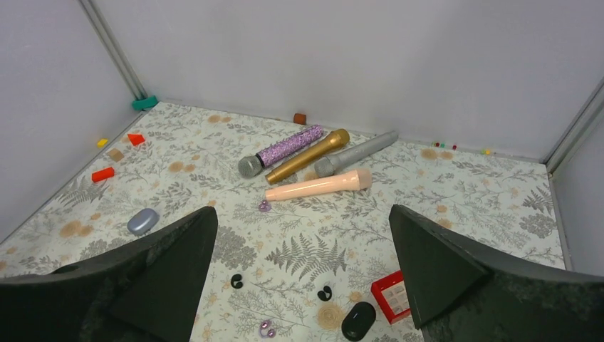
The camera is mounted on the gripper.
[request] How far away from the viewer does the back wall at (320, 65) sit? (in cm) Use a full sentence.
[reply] The range from the camera to the back wall at (320, 65) is 73.6 centimeters.
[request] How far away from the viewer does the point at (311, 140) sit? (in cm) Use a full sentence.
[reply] The range from the camera to the point at (311, 140) is 79.9 centimeters.
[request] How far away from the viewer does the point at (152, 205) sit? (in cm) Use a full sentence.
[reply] The range from the camera to the point at (152, 205) is 71.8 centimeters.
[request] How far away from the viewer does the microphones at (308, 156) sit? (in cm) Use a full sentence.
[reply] The range from the camera to the microphones at (308, 156) is 74.0 centimeters.
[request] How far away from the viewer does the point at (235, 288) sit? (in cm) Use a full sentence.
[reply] The range from the camera to the point at (235, 288) is 56.5 centimeters.
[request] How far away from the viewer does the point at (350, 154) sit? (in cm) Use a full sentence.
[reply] The range from the camera to the point at (350, 154) is 72.7 centimeters.
